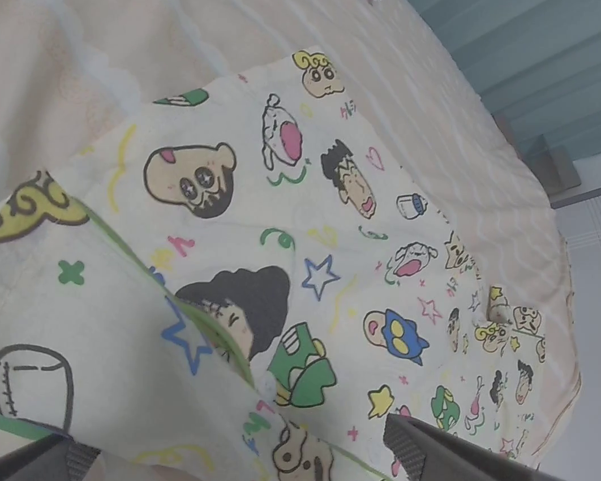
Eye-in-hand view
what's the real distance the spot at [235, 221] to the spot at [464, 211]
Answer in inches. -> 13.4
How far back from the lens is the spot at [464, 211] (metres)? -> 0.372
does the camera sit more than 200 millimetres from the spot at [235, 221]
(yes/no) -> no
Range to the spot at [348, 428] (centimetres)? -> 13.8
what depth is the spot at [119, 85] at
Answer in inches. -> 4.8
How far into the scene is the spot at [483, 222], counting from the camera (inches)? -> 16.1
